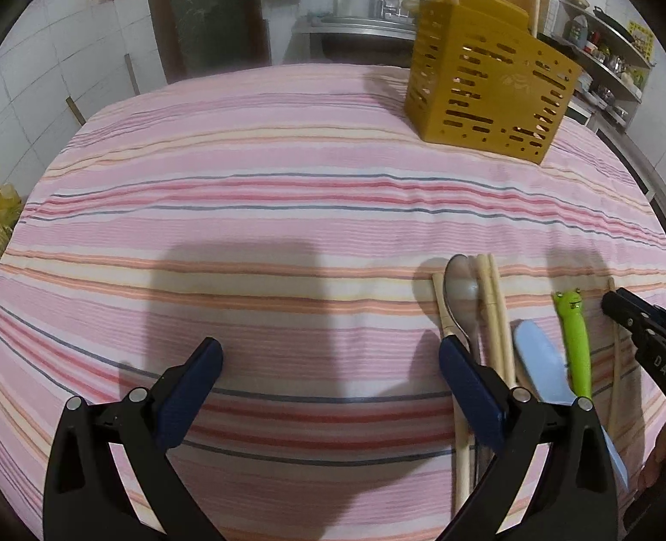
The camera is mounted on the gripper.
How much distance separates the camera from the spot at x=360, y=411? Answer in centimeters. A rough figure will do. Leave out the unit. 10
How much distance separates the camera from the spot at x=194, y=274? Answer in centimeters. A rough figure will do. Leave out the unit. 13
How much distance separates the camera from the spot at x=516, y=234? Answer in centimeters. A rough figure will do. Leave out the unit. 15
How much distance separates the camera from the spot at x=444, y=116? Answer in centimeters. A rough figure will do. Leave out the unit. 18
How much distance separates the camera from the spot at x=150, y=300? Answer in centimeters. A rough figure will do. Leave out the unit. 12
How much distance separates the camera from the spot at x=429, y=308? Answer in centimeters. A rough figure will do. Leave out the unit. 13
